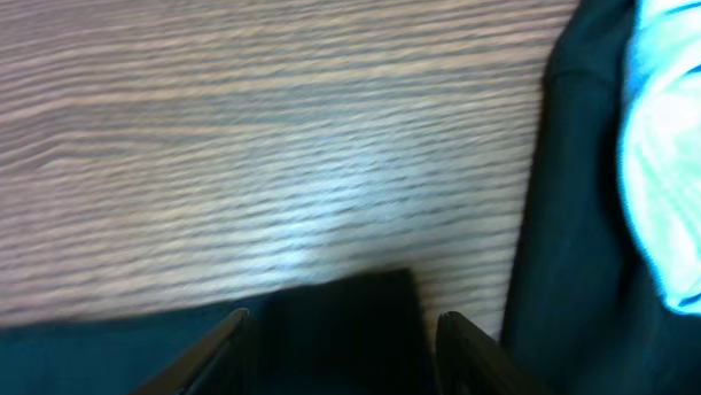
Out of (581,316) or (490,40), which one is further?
(490,40)

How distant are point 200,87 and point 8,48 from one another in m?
0.080

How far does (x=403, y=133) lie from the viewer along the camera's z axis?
0.131m

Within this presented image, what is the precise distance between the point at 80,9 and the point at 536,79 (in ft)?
0.580

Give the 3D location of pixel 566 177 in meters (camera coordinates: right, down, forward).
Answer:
(0.068, -0.006, 0.118)

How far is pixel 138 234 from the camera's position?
0.127 m

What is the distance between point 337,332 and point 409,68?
95mm

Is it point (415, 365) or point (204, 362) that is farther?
point (415, 365)

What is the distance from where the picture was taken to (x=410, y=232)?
0.125 meters

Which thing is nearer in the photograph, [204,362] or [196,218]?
[204,362]

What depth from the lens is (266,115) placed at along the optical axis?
13.4cm

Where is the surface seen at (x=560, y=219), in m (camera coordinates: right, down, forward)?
(0.066, 0.007, 0.117)

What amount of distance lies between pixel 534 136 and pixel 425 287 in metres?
0.065

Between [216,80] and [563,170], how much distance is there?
0.407ft

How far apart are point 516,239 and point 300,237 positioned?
72 millimetres

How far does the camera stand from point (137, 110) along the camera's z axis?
136mm

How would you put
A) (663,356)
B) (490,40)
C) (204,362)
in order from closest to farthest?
(204,362), (663,356), (490,40)

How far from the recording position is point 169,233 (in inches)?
5.01

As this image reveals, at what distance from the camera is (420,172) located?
0.128 metres

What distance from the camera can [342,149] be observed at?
0.131 meters

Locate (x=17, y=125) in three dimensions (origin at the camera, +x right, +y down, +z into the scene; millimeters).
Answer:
(-125, -27, 136)

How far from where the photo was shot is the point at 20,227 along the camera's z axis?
0.424 ft

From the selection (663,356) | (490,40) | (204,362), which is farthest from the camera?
(490,40)
